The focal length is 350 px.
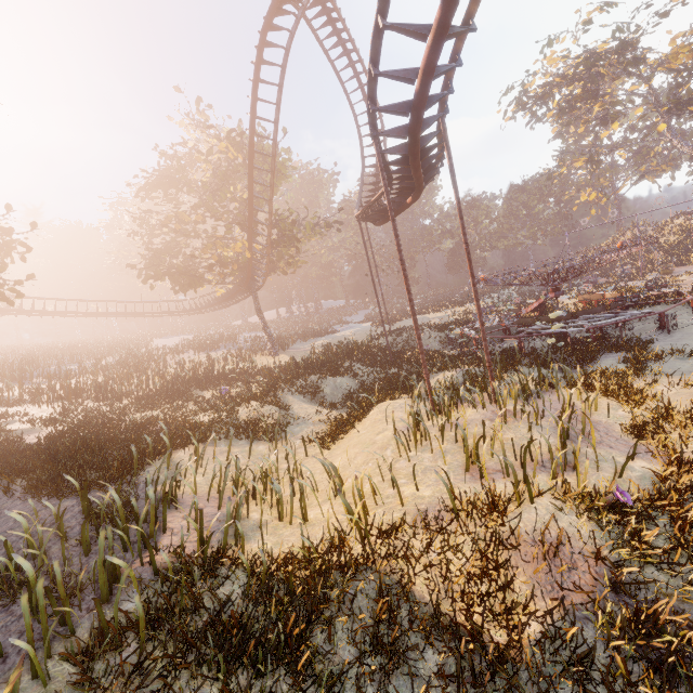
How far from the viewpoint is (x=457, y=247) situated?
209ft

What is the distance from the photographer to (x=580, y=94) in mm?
37094

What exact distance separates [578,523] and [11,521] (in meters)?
11.7

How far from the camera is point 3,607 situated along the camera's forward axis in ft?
17.8

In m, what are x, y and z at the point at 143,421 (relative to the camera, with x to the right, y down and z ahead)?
(-9.07, 3.36, 15.48)

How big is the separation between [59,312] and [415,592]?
4429 centimetres

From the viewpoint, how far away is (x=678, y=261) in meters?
35.3

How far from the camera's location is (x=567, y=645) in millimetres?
3996

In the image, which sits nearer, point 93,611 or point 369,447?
point 93,611

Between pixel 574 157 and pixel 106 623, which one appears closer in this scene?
pixel 106 623

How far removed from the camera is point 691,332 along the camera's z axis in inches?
588

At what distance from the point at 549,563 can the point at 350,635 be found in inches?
113

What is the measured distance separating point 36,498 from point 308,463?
7283 mm

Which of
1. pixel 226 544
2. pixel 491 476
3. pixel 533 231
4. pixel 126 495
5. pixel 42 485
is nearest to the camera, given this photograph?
pixel 226 544

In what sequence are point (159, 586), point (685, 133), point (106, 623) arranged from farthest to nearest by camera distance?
1. point (685, 133)
2. point (159, 586)
3. point (106, 623)

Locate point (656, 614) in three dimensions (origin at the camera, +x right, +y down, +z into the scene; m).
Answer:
(3.51, 3.03, 3.92)

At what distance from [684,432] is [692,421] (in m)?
0.31

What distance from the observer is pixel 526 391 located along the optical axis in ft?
37.2

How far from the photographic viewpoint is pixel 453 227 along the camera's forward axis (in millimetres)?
74938

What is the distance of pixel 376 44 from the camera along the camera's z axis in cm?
807

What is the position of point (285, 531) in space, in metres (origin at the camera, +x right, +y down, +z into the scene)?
(-1.31, 3.96, 7.43)

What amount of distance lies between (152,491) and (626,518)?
8.69 meters

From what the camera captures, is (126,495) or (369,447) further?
(369,447)
